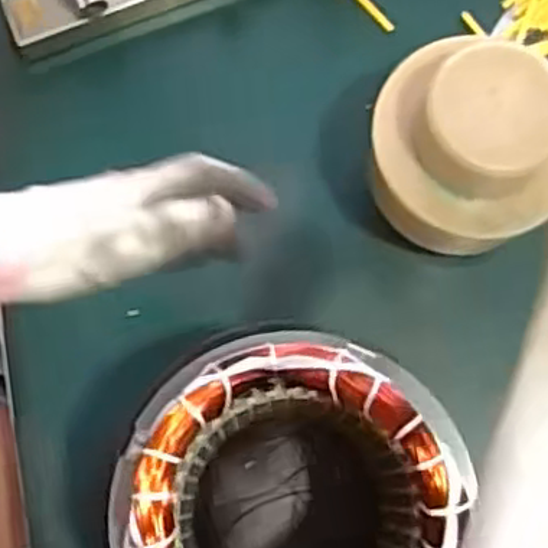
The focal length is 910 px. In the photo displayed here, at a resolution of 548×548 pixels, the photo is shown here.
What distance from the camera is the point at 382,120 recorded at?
0.482 metres

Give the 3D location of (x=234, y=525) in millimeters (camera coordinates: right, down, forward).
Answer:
(-22, 141, 508)

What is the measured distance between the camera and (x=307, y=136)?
578 mm

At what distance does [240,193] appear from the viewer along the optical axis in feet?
1.400

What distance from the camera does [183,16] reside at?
0.587 m

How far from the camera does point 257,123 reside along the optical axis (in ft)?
1.895

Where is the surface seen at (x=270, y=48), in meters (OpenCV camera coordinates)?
(-0.003, -0.146, 0.588)

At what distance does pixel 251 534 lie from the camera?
51.0 cm

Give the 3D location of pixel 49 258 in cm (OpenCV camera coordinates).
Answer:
(-9.0, -0.6, 36.2)

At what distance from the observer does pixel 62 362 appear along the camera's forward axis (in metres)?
0.546

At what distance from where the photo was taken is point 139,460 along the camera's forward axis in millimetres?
396

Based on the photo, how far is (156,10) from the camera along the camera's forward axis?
1.904 ft
